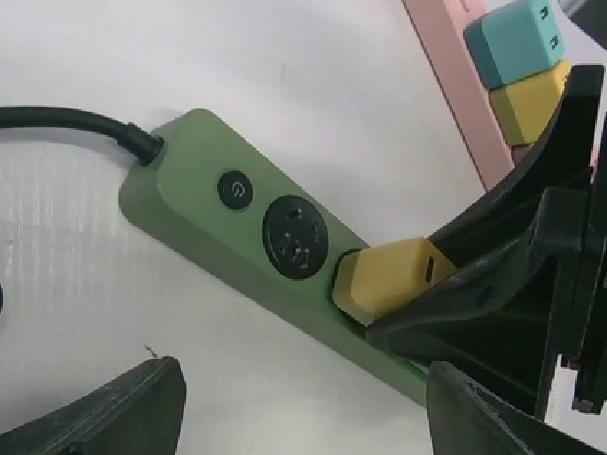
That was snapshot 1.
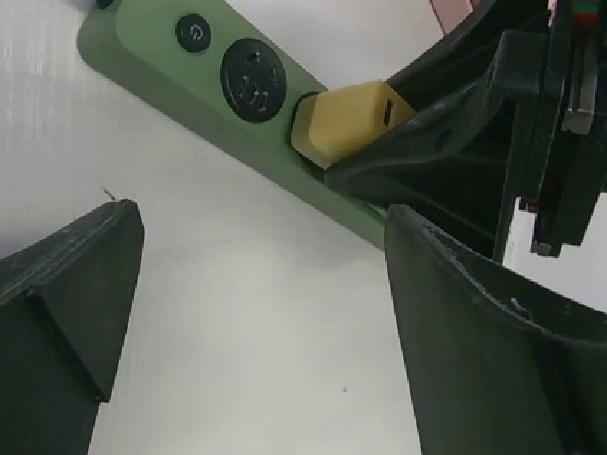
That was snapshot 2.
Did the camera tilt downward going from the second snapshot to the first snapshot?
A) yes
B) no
B
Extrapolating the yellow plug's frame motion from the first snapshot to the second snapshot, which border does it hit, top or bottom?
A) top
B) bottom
A
